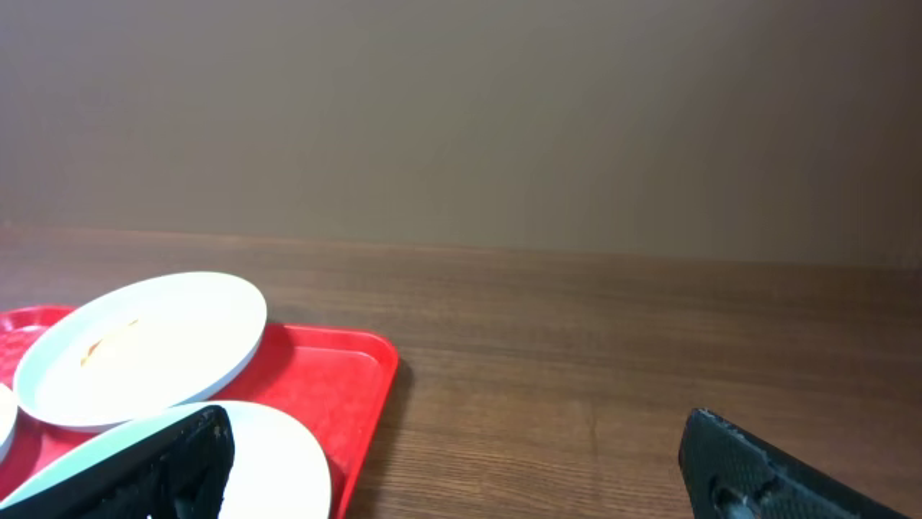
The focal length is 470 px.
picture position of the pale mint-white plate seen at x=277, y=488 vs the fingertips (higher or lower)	Lower.
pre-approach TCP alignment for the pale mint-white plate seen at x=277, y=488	10.9 centimeters left, 17.1 centimeters down.
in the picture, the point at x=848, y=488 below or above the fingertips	Below.
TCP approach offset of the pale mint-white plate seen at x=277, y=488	12.4 centimeters.
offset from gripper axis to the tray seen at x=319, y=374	11.4 centimeters left, 17.4 centimeters down.
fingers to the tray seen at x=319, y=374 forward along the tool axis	23.5 centimeters.
